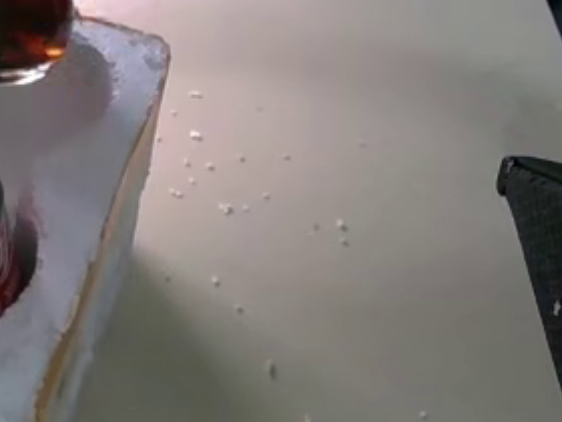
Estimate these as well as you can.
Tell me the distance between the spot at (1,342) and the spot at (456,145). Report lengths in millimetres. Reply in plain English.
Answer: Somewhere around 303 mm.
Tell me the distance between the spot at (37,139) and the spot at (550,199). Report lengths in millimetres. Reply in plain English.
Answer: Somewhere around 175 mm.
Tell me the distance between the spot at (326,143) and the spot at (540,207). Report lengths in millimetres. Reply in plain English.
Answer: Somewhere around 317 mm.
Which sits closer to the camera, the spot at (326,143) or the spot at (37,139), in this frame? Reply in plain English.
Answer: The spot at (37,139) is closer.
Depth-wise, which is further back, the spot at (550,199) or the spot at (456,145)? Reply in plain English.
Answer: The spot at (456,145) sits farther back.
